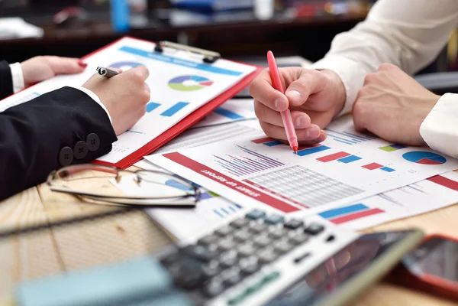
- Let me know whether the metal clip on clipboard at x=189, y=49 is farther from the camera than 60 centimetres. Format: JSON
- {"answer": true}
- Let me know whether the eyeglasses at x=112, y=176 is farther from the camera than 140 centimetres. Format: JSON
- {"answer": false}
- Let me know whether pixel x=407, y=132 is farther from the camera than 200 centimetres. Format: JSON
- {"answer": false}
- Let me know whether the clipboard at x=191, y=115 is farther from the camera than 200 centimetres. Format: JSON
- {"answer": false}
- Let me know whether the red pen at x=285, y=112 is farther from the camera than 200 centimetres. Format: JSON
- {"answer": false}
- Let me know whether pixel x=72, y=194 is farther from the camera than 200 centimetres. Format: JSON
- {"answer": false}
